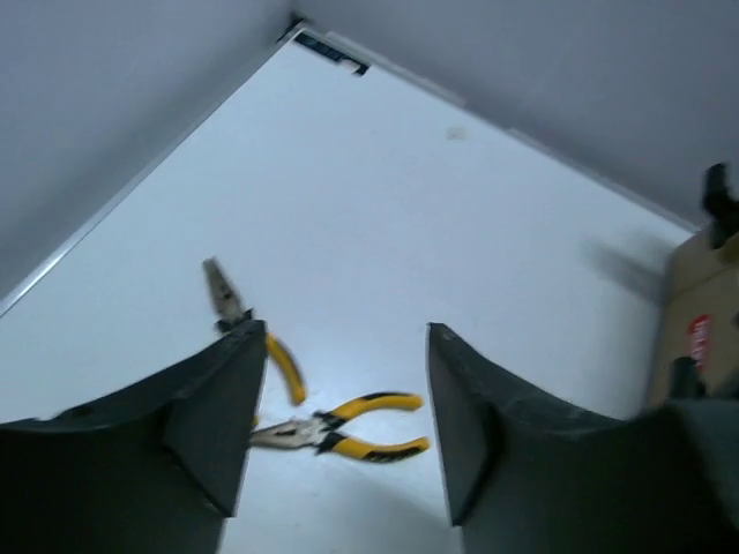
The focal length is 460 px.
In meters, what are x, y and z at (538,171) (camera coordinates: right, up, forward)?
(0.246, 0.152, 0.625)

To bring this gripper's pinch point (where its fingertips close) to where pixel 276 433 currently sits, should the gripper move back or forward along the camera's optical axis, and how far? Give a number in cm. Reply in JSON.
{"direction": "forward", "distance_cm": 22.3}

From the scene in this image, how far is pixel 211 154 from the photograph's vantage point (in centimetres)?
50.3

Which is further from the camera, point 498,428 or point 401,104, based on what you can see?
point 401,104

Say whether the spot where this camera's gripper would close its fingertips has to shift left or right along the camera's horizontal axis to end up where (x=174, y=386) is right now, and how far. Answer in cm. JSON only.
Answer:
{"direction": "left", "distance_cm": 3.2}

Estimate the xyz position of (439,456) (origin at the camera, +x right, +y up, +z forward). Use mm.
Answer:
(70, -155, 401)

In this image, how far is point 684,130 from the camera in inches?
23.13

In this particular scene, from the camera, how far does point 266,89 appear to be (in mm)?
574

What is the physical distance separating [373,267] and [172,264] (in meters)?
0.199

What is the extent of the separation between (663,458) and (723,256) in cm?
56.4

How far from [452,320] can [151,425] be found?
16.52 inches

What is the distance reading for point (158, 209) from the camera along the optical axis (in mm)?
453

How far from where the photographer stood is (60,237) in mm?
425

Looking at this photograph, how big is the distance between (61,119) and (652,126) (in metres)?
0.685

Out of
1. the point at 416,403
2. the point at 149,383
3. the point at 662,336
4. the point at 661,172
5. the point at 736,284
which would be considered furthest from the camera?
the point at 661,172

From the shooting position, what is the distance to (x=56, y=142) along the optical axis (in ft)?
1.286

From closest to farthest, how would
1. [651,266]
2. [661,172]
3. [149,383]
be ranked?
[149,383], [651,266], [661,172]

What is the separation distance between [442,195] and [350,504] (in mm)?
362

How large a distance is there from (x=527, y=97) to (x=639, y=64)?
0.453 ft

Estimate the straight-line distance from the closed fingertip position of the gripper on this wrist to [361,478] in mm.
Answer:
271

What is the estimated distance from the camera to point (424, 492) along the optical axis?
38.3 centimetres

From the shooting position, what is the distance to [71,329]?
378mm

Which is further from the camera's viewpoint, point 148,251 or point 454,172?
point 454,172

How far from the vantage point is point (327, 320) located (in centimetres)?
43.8

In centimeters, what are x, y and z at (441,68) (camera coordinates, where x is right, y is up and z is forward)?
(11.8, 31.1, 65.8)

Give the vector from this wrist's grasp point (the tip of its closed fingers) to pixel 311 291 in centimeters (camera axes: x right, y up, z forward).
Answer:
(-4.4, 0.7, 30.0)

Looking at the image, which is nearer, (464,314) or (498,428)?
(498,428)
